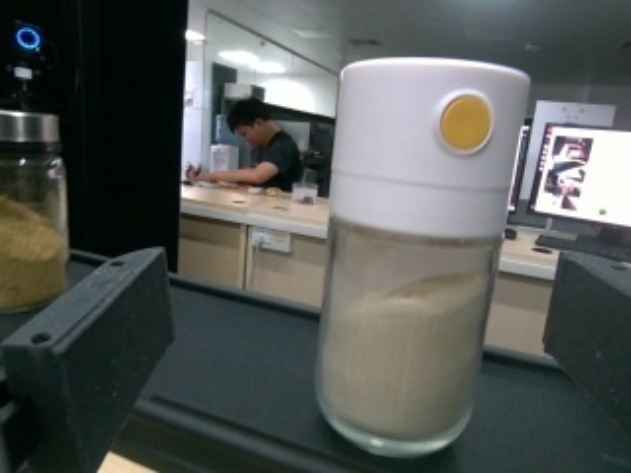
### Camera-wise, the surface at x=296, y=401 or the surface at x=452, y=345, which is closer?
surface at x=452, y=345

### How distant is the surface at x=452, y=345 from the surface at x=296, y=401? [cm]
7.0

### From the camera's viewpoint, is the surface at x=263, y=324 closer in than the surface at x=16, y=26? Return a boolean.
true

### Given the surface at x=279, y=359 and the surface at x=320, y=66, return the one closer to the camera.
surface at x=279, y=359

